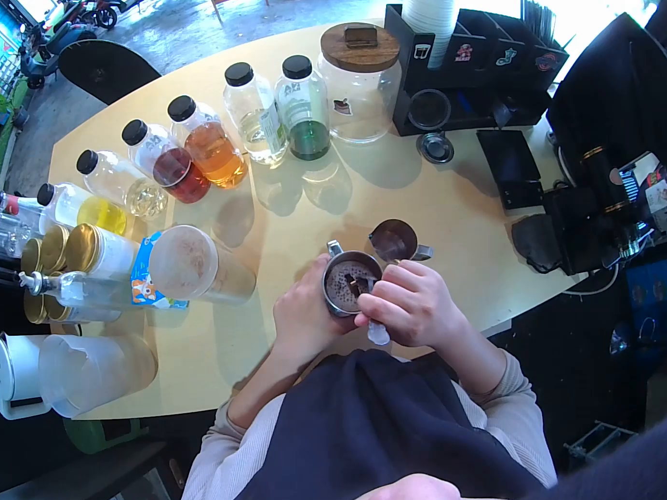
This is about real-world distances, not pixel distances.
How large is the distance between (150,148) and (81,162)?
5.30 inches

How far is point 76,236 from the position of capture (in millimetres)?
361

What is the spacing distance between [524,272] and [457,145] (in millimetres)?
301

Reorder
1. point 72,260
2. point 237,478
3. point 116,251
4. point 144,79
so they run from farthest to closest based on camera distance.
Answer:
point 144,79
point 116,251
point 72,260
point 237,478

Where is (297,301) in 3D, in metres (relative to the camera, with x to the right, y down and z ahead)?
(-0.045, 0.065, 0.366)

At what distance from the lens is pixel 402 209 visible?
55.3cm

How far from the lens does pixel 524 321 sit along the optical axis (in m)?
1.420

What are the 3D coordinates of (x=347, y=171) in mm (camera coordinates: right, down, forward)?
(28, -152, 561)

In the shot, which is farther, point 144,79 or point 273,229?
point 144,79

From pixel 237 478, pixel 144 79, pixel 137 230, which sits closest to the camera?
pixel 237 478

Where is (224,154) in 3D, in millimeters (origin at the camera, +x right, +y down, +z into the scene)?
(-186, -170, 476)

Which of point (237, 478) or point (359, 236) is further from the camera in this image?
point (359, 236)

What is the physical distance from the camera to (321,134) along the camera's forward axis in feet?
1.738

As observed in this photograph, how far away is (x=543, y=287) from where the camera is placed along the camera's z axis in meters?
0.519

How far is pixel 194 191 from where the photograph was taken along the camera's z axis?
53.2 centimetres

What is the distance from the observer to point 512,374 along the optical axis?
0.335 meters

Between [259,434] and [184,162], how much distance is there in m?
0.433

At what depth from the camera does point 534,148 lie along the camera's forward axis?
1.834 ft

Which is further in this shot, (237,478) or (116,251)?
(116,251)

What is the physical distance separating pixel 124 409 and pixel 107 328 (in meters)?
0.187

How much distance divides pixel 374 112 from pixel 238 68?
0.314 meters

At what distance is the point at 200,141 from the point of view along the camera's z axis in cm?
45.1

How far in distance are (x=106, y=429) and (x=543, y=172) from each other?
197.5 cm
